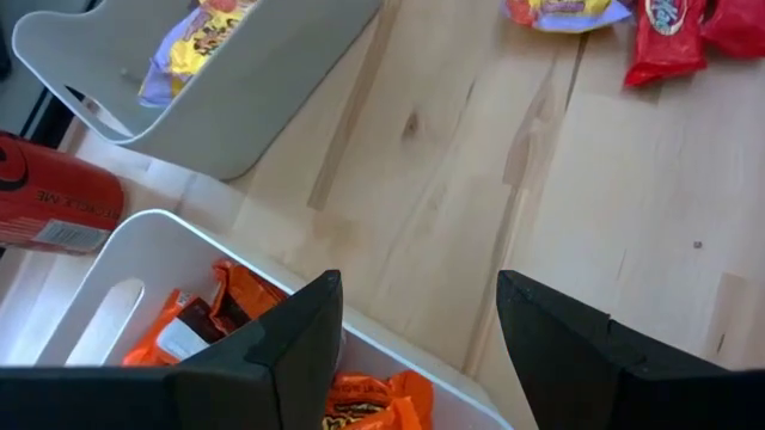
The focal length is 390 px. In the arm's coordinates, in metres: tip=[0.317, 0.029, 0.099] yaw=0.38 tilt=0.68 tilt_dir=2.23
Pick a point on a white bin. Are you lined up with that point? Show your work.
White bin: pixel (160, 251)
Where the gripper would land if it went straight down: (448, 310)
Gap right in the picture ~ -0.135 m
Gap up in the picture ~ 0.026 m
Picture right, in the arm's axes = (cos(yaw), sin(yaw)) = (cos(0.38), sin(0.38)) = (0.929, 0.371)
Picture up, in the arm's axes = (-sin(yaw), cos(yaw)) = (-0.371, 0.929)
Move = gap right * picture right + gap up * picture up = -0.135 * (0.929, 0.371) + 0.026 * (-0.371, 0.929) = (-0.135, -0.026) m
New position = tip + move = (0.317, 0.029) + (-0.135, -0.026) = (0.182, 0.003) m
Distance to move = sqrt((-0.135)**2 + (-0.026)**2) = 0.137 m
Lined up (within 0.02 m)? 0.137 >= 0.02, so no
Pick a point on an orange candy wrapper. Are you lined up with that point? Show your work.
Orange candy wrapper: pixel (373, 404)
Where the gripper would land if it went straight down: (448, 310)
Gap right in the picture ~ -0.035 m
Gap up in the picture ~ -0.044 m
Picture right, in the arm's axes = (cos(yaw), sin(yaw)) = (cos(0.38), sin(0.38)) = (0.929, 0.371)
Picture up, in the arm's axes = (-sin(yaw), cos(yaw)) = (-0.371, 0.929)
Move = gap right * picture right + gap up * picture up = -0.035 * (0.929, 0.371) + (-0.044) * (-0.371, 0.929) = (-0.016, -0.054) m
New position = tip + move = (0.317, 0.029) + (-0.016, -0.054) = (0.301, -0.025) m
Distance to move = sqrt((-0.016)**2 + (-0.054)**2) = 0.056 m
Lined up (within 0.02 m)? 0.056 >= 0.02, so no
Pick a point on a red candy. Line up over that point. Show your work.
Red candy: pixel (667, 42)
Where the gripper would land if it went straight down: (448, 310)
Gap right in the picture ~ 0.121 m
Gap up in the picture ~ 0.133 m
Picture right, in the arm's axes = (cos(yaw), sin(yaw)) = (cos(0.38), sin(0.38)) = (0.929, 0.371)
Picture up, in the arm's axes = (-sin(yaw), cos(yaw)) = (-0.371, 0.929)
Move = gap right * picture right + gap up * picture up = 0.121 * (0.929, 0.371) + 0.133 * (-0.371, 0.929) = (0.063, 0.168) m
New position = tip + move = (0.317, 0.029) + (0.063, 0.168) = (0.380, 0.197) m
Distance to move = sqrt(0.063**2 + 0.168**2) = 0.179 m
Lined up before the move (within 0.02 m)? 0.179 >= 0.02, so no
